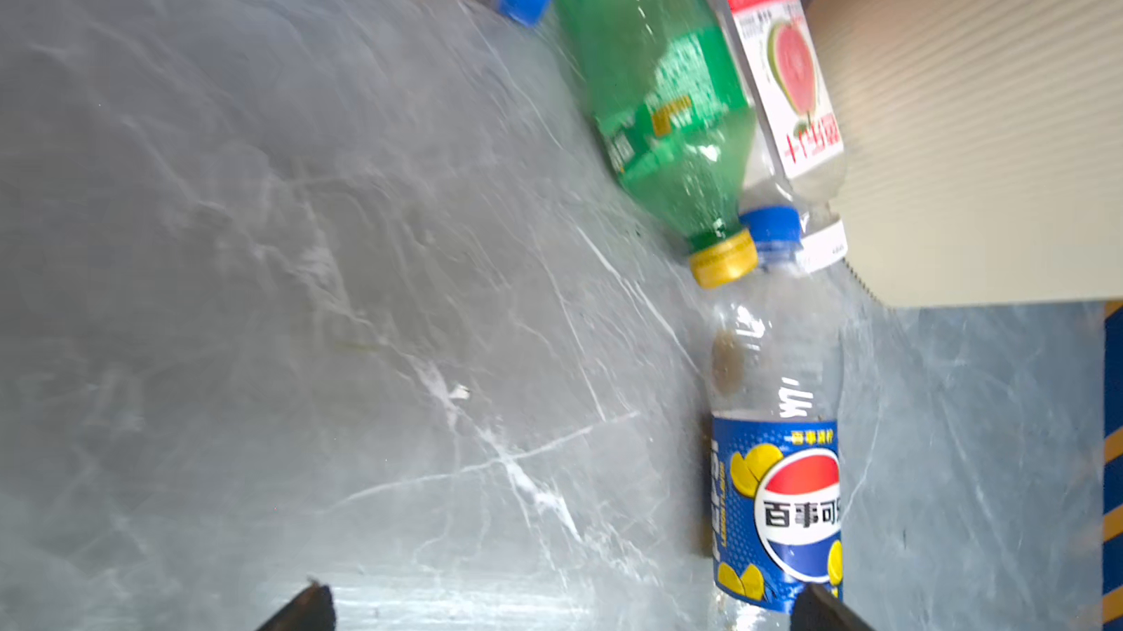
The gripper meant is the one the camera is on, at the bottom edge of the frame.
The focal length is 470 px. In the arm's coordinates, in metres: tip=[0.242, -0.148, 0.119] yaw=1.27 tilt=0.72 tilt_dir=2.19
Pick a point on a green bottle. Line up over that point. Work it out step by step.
Green bottle: pixel (673, 111)
Spot straight below the gripper: (434, 501)
Offset right in the picture ≈ 0.077 m
Offset up in the picture ≈ 0.144 m
Picture right, in the arm's axes = (cos(yaw), sin(yaw)) = (cos(1.27), sin(1.27)) = (0.296, 0.955)
Picture up, in the arm's axes = (-sin(yaw), cos(yaw)) = (-0.955, 0.296)
Move = offset right × picture right + offset up × picture up = 0.077 × (0.296, 0.955) + 0.144 × (-0.955, 0.296) = (-0.115, 0.116) m
Goal = tip + move = (0.242, -0.148) + (-0.115, 0.116) = (0.127, -0.032) m
Length of the move = √((-0.115)² + 0.116²) = 0.163 m
Lined up before the move (within 0.02 m)? 0.163 ≥ 0.02, so no
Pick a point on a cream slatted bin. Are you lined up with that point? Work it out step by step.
Cream slatted bin: pixel (1037, 66)
Spot straight below the gripper: (434, 501)
Offset right in the picture ≈ 0.209 m
Offset up in the picture ≈ 0.162 m
Picture right, in the arm's axes = (cos(yaw), sin(yaw)) = (cos(1.27), sin(1.27)) = (0.296, 0.955)
Picture up, in the arm's axes = (-sin(yaw), cos(yaw)) = (-0.955, 0.296)
Move = offset right × picture right + offset up × picture up = 0.209 × (0.296, 0.955) + 0.162 × (-0.955, 0.296) = (-0.093, 0.248) m
Goal = tip + move = (0.242, -0.148) + (-0.093, 0.248) = (0.149, 0.100) m
Length of the move = √((-0.093)² + 0.248²) = 0.265 m
Lined up (within 0.02 m)? 0.265 ≥ 0.02, so no
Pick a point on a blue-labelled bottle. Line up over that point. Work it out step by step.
Blue-labelled bottle: pixel (785, 525)
Spot straight below the gripper: (434, 501)
Offset right in the picture ≈ 0.137 m
Offset up in the picture ≈ -0.014 m
Picture right, in the arm's axes = (cos(yaw), sin(yaw)) = (cos(1.27), sin(1.27)) = (0.296, 0.955)
Picture up, in the arm's axes = (-sin(yaw), cos(yaw)) = (-0.955, 0.296)
Move = offset right × picture right + offset up × picture up = 0.137 × (0.296, 0.955) + (-0.014) × (-0.955, 0.296) = (0.054, 0.127) m
Goal = tip + move = (0.242, -0.148) + (0.054, 0.127) = (0.296, -0.021) m
Length of the move = √(0.054² + 0.127²) = 0.138 m
Lined up before the move (within 0.02 m)? 0.138 ≥ 0.02, so no
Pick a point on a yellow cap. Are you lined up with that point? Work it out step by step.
Yellow cap: pixel (729, 259)
Spot straight below the gripper: (434, 501)
Offset right in the picture ≈ 0.119 m
Offset up in the picture ≈ 0.096 m
Picture right, in the arm's axes = (cos(yaw), sin(yaw)) = (cos(1.27), sin(1.27)) = (0.296, 0.955)
Picture up, in the arm's axes = (-sin(yaw), cos(yaw)) = (-0.955, 0.296)
Move = offset right × picture right + offset up × picture up = 0.119 × (0.296, 0.955) + 0.096 × (-0.955, 0.296) = (-0.056, 0.142) m
Goal = tip + move = (0.242, -0.148) + (-0.056, 0.142) = (0.186, -0.006) m
Length of the move = √((-0.056)² + 0.142²) = 0.153 m
Lined up (within 0.02 m)? 0.153 ≥ 0.02, so no
